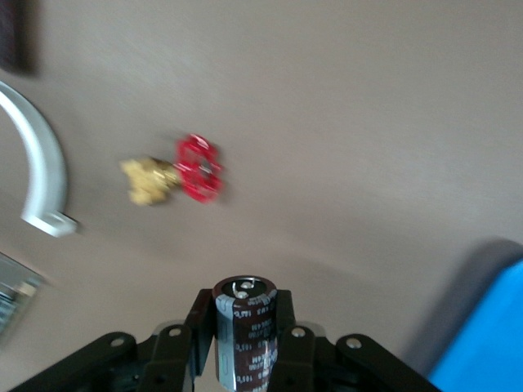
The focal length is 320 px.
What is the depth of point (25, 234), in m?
0.277
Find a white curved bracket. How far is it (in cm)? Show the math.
Pixel: (47, 180)
Opposite edges: (25, 98), (51, 235)
Span in pixels = sqrt((51 - 25)^2 + (235 - 98)^2) = 139 px
Actual span ≈ 11.2 cm
Depth = focal length * actual span / span in pixels = 320 * 11.2 / 139 = 25.8 cm
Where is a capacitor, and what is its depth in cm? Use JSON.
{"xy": [243, 298], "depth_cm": 14.3}
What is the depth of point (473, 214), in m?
0.283
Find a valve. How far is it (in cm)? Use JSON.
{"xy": [194, 171], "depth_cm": 22.8}
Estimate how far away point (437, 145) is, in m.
0.270
